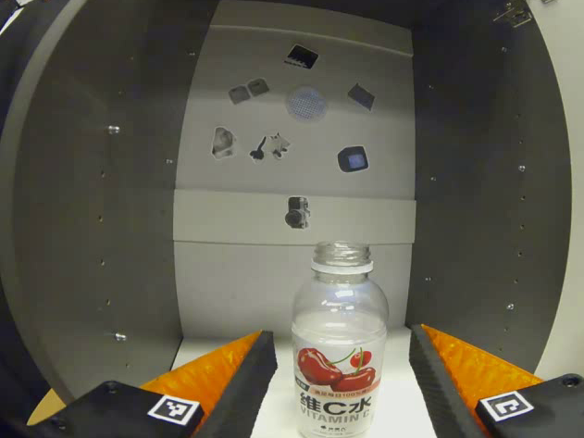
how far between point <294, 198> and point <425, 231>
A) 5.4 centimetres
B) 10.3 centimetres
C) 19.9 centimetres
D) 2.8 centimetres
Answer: C) 19.9 centimetres
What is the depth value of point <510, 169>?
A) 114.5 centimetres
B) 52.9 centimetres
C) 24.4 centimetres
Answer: C) 24.4 centimetres
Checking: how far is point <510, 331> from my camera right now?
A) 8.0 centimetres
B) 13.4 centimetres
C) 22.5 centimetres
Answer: C) 22.5 centimetres
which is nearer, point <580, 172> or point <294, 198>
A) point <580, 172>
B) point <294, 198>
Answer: A) point <580, 172>
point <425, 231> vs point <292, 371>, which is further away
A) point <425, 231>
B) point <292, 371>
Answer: A) point <425, 231>
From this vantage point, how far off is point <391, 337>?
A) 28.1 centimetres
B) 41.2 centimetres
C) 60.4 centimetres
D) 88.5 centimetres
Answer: B) 41.2 centimetres
